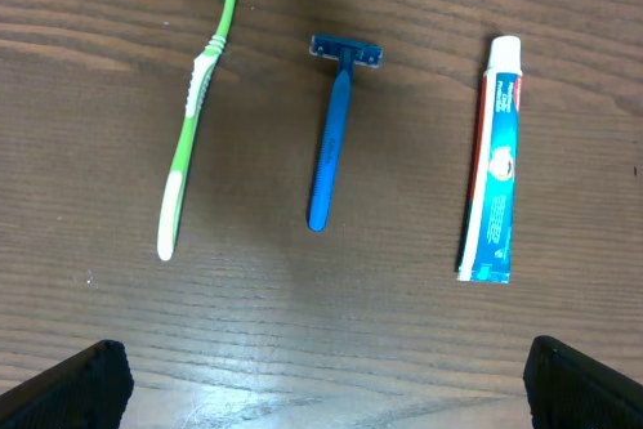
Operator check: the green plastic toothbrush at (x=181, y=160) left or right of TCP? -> left
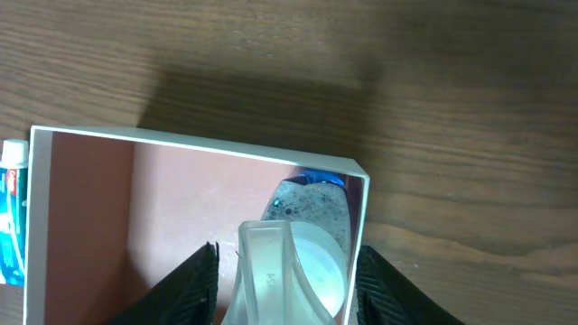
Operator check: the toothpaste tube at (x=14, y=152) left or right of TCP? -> left
